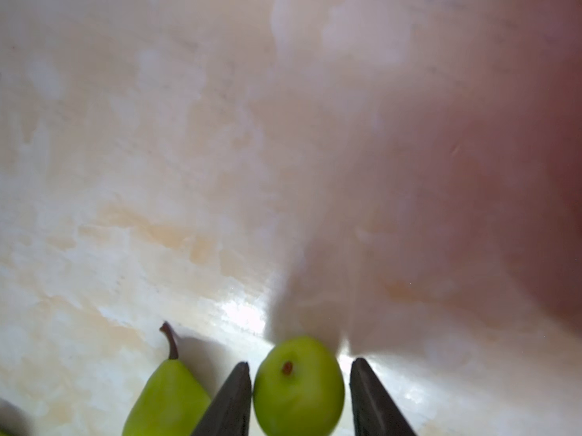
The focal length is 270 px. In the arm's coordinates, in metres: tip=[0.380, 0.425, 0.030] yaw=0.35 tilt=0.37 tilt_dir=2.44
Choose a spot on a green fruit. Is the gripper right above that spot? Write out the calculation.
Green fruit: at (299, 389)
Where the gripper would land: (299, 375)
Offset right in the picture ≈ 0.002 m
Offset up in the picture ≈ 0.002 m
Picture right, in the arm's axes = (cos(yaw), sin(yaw)) = (cos(0.35), sin(0.35)) = (0.939, 0.343)
Picture up, in the arm's axes = (-sin(yaw), cos(yaw)) = (-0.343, 0.939)
Move = offset right · picture right + offset up · picture up = 0.002 · (0.939, 0.343) + 0.002 · (-0.343, 0.939) = (0.001, 0.003) m
Target = tip + move = (0.380, 0.425) + (0.001, 0.003) = (0.381, 0.428) m
Distance to move = √(0.001² + 0.003²) = 0.003 m
Lined up (within 0.02 m)? 0.003 < 0.02, so yes
